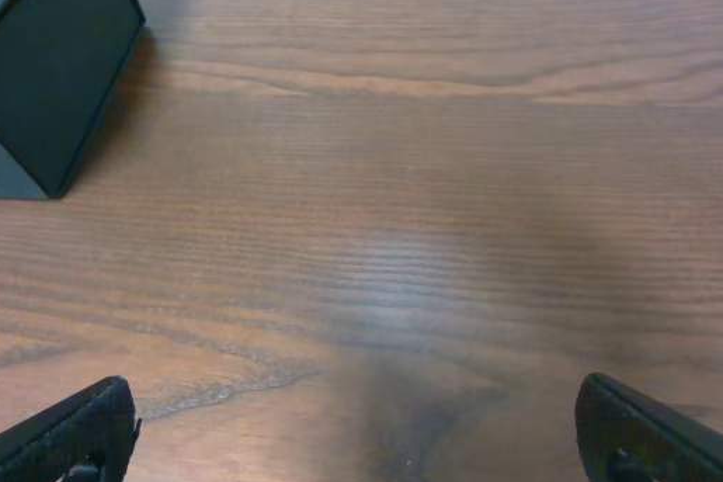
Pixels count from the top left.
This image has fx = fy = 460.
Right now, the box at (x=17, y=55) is 25 centimetres from the gripper tips.
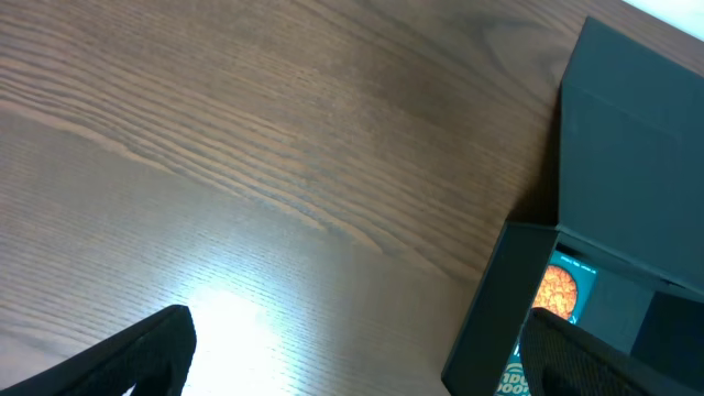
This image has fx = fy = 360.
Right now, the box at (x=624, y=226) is 33 centimetres from the gripper tips.
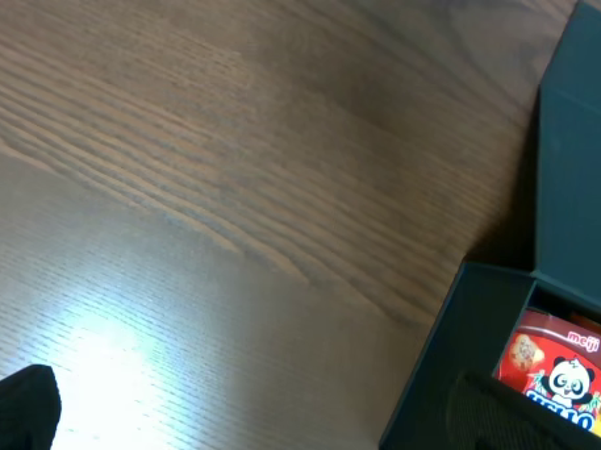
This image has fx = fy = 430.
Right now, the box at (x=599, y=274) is 32 centimetres from the gripper tips.
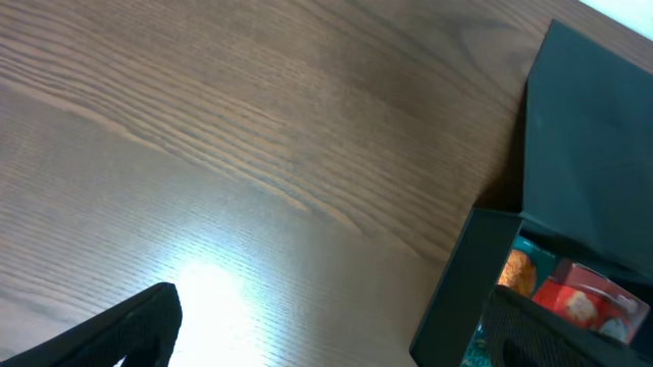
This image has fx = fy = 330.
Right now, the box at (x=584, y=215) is 34 centimetres from the gripper tips.
